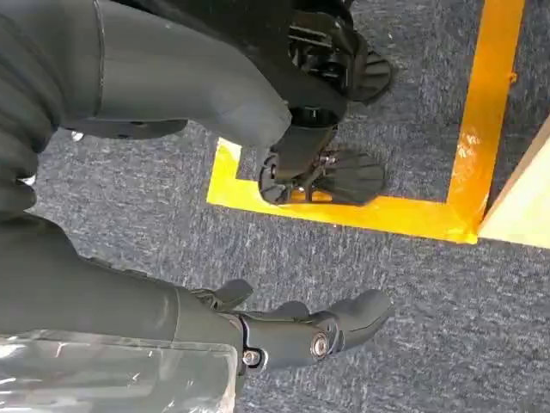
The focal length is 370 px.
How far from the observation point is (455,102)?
62.5 centimetres

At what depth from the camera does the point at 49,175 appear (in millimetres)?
1042

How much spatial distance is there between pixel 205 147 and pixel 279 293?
361 mm

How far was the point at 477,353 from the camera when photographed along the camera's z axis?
0.557 m

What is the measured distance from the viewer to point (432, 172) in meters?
0.624

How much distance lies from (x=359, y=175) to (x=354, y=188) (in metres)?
0.025

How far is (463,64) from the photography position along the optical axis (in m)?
0.628

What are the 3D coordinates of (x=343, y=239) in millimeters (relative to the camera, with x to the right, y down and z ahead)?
(125, 60, 673)

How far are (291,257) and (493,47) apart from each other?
509 mm

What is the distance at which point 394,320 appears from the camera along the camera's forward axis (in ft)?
2.020

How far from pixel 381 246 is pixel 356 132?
0.217 metres

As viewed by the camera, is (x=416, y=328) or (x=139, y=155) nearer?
(x=416, y=328)

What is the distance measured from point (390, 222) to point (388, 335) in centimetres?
19.1

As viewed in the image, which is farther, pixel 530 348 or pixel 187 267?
pixel 187 267

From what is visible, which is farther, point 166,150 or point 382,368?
point 166,150

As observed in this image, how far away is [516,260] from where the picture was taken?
553mm

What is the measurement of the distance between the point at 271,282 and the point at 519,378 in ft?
1.411

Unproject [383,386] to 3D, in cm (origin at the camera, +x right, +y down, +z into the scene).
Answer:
(18.2, 30.1, 60.7)

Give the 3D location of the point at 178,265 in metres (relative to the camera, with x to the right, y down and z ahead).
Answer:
(-0.209, 0.128, 0.817)

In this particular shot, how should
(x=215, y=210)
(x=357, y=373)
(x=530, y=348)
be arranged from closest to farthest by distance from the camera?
(x=530, y=348) → (x=357, y=373) → (x=215, y=210)

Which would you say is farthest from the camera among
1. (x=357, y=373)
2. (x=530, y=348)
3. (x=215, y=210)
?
(x=215, y=210)

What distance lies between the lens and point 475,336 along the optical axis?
0.562m

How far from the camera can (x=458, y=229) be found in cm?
59.4
